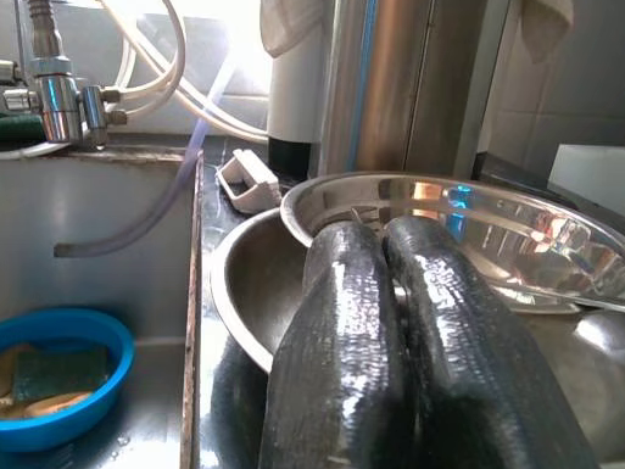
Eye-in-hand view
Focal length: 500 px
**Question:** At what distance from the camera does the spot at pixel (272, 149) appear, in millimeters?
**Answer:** Roughly 412 millimeters.

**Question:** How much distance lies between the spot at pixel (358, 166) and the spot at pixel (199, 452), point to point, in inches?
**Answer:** Roughly 8.2 inches.

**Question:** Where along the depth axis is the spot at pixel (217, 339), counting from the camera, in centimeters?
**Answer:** Roughly 19.9 centimeters.

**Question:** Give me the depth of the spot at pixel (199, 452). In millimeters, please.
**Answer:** Roughly 144 millimeters.

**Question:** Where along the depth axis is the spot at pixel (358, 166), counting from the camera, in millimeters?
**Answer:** Roughly 310 millimeters.

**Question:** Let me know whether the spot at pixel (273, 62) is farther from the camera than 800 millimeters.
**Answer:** No.

